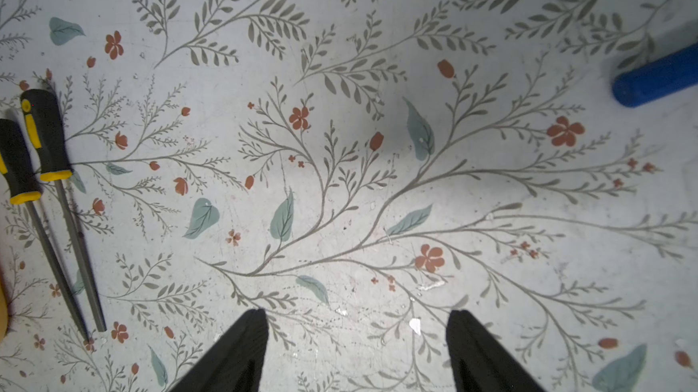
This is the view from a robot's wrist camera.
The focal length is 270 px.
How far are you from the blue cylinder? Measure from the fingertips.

15.0 cm

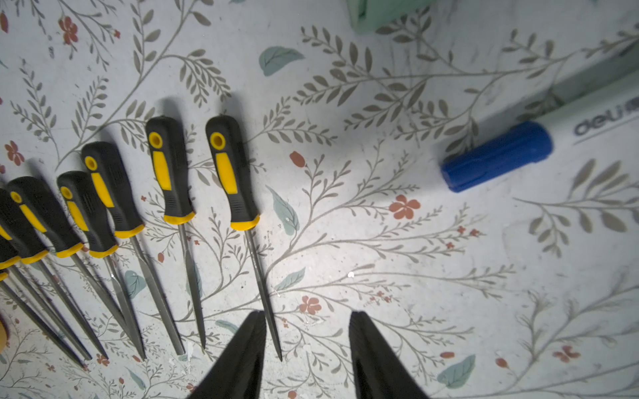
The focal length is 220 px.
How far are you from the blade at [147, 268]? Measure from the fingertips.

14.9 cm

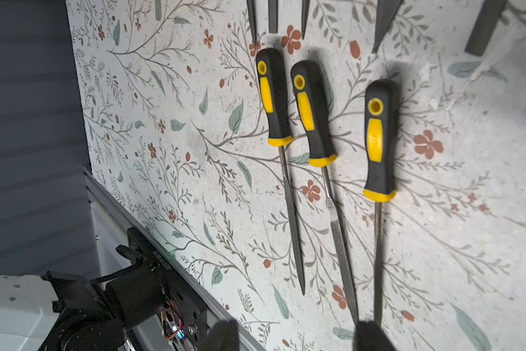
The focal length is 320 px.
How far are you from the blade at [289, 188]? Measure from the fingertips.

14.2 cm

